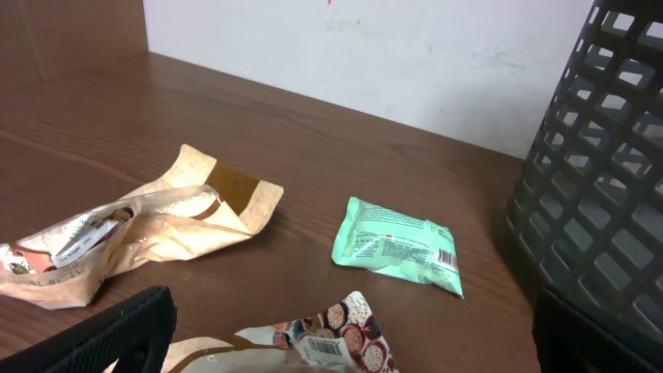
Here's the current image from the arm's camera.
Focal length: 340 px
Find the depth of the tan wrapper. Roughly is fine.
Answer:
The tan wrapper sits about 27 centimeters away.
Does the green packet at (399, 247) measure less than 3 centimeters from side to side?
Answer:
Nope
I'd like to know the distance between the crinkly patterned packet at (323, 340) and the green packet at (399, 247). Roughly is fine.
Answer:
Roughly 11 centimeters.
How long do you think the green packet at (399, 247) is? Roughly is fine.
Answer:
Probably 11 centimeters.
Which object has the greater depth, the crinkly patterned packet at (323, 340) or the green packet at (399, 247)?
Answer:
The green packet, I'd say.
